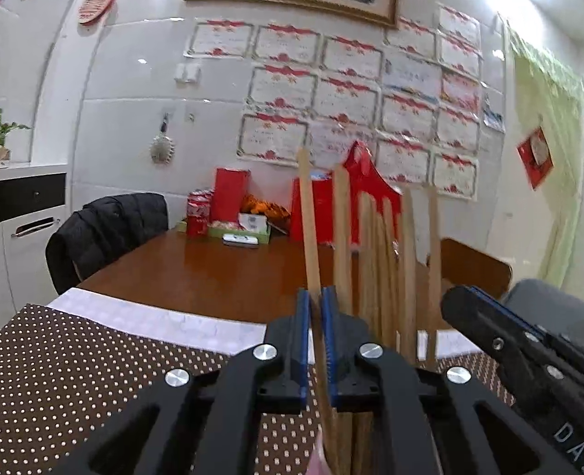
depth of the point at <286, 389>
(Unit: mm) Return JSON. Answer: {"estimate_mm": 69}
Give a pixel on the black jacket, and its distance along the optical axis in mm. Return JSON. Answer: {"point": [103, 230], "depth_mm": 584}
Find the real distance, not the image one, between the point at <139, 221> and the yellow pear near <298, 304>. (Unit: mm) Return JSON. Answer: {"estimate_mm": null}
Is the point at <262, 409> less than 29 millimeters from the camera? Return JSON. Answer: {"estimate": false}
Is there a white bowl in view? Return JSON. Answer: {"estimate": false}
